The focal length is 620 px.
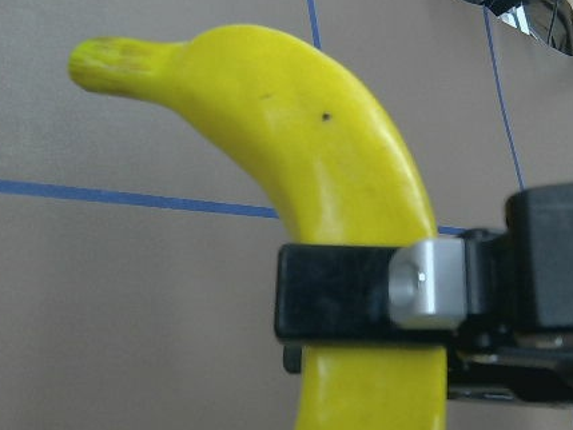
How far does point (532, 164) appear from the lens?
989 millimetres

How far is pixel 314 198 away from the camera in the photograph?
0.516 ft

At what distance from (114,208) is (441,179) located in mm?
461

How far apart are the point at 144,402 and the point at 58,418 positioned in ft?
0.210

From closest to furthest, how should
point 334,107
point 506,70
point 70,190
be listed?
point 334,107 → point 70,190 → point 506,70

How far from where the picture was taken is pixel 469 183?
850 mm

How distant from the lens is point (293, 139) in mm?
163

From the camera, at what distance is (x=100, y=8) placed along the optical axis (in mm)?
554

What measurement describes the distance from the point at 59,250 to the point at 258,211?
19.4 cm

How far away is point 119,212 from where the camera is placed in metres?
0.502

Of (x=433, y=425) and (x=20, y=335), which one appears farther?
(x=20, y=335)

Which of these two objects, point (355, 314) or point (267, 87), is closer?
point (355, 314)

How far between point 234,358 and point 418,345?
0.408 meters

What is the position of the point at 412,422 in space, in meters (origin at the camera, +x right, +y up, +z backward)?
(0.028, -0.047, -0.136)

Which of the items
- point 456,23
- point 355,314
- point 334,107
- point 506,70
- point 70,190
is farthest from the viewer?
point 506,70

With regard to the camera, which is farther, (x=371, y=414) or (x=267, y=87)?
(x=267, y=87)

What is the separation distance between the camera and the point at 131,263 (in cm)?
49.5

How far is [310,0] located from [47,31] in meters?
0.335

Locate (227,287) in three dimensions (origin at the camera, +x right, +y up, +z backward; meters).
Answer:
(-0.051, -0.064, -0.544)

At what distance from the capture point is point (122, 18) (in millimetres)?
565

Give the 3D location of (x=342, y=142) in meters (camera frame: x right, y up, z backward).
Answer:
(0.014, 0.019, -0.160)

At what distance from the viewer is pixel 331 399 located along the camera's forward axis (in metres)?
0.140
